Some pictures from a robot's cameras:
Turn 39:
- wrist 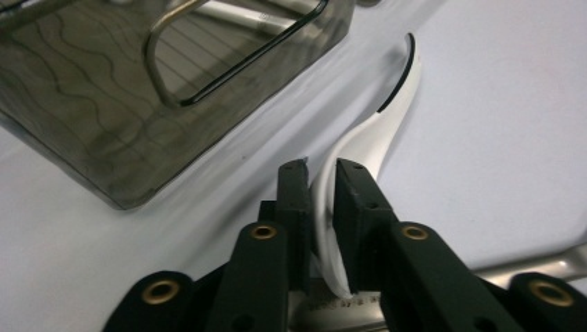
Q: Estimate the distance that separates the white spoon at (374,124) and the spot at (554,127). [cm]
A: 9.7
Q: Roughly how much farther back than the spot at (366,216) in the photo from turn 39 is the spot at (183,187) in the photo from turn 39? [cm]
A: 5.1
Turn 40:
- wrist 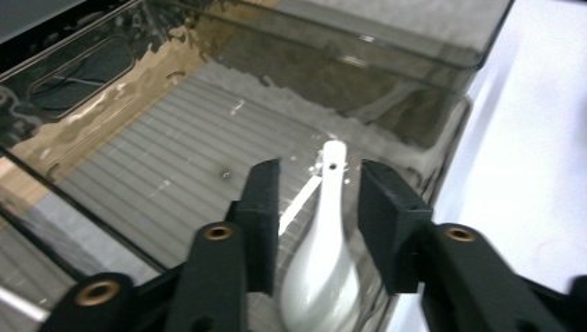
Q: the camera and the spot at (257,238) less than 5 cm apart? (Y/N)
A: N.
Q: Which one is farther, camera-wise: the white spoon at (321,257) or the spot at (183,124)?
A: spot at (183,124)
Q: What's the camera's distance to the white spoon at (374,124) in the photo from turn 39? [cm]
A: 12.4
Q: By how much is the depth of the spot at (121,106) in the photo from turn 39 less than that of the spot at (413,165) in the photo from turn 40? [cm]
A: 14.6
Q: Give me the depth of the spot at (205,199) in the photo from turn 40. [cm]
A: 22.3
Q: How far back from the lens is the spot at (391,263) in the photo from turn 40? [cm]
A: 7.8
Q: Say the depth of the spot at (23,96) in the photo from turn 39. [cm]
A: 6.3
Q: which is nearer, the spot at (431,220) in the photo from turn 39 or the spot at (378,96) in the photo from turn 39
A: spot at (431,220) in the photo from turn 39
